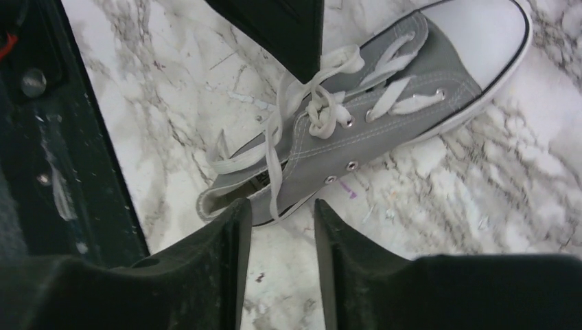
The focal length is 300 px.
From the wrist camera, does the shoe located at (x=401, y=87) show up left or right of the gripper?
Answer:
right
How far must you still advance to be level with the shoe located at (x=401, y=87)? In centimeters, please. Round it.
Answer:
about 8 cm
